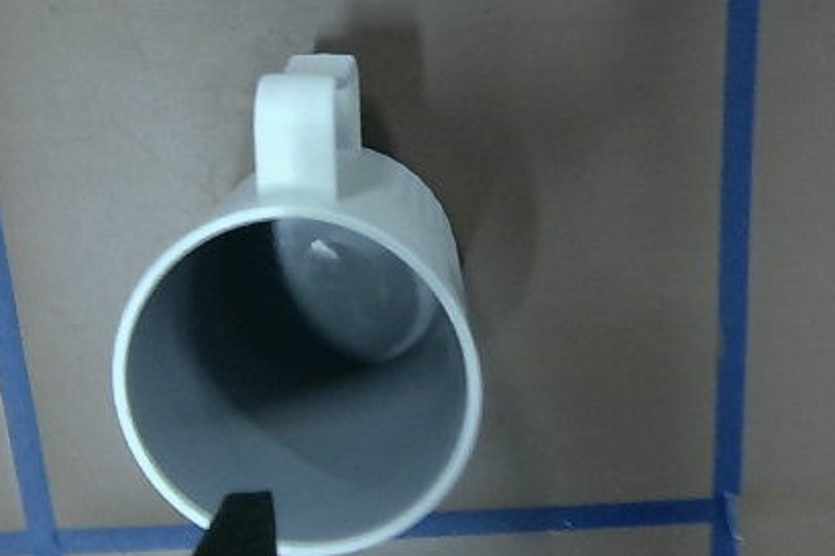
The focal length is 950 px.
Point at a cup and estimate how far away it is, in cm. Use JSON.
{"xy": [294, 357], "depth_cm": 30.1}
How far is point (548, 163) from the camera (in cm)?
30.0
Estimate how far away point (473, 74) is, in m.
0.291
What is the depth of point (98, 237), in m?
0.302
